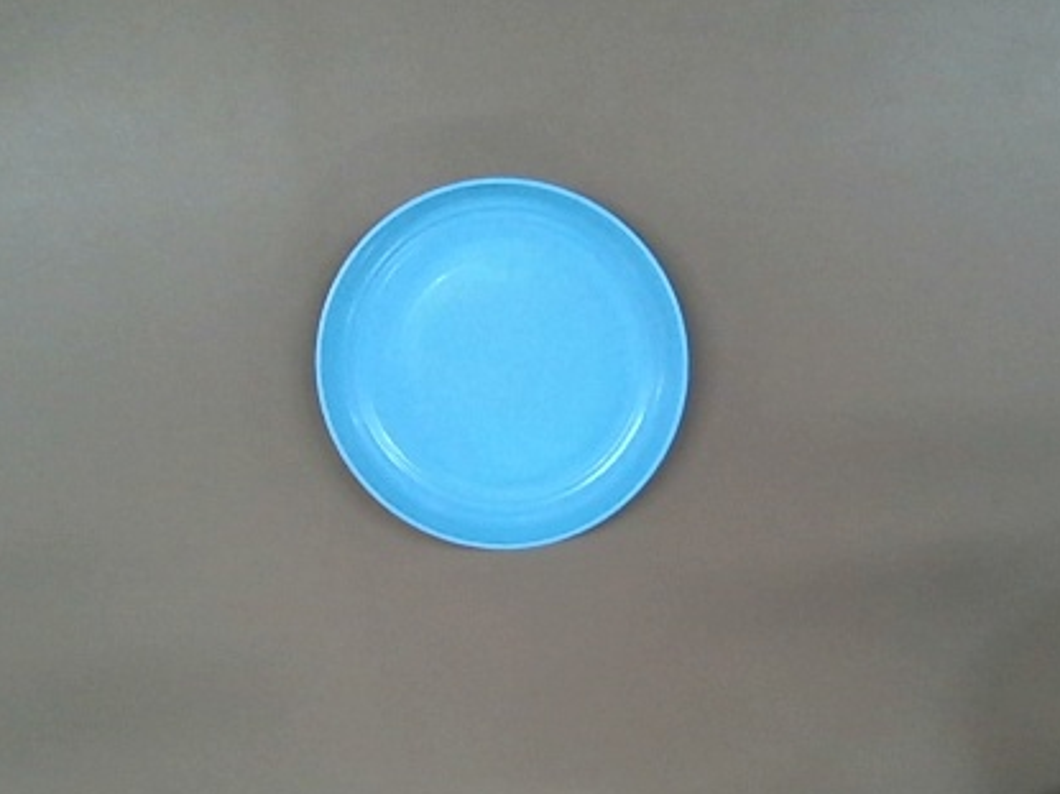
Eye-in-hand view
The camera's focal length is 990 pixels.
width of the blue plate in scene: 20 cm
the blue plate camera depth: 54 cm
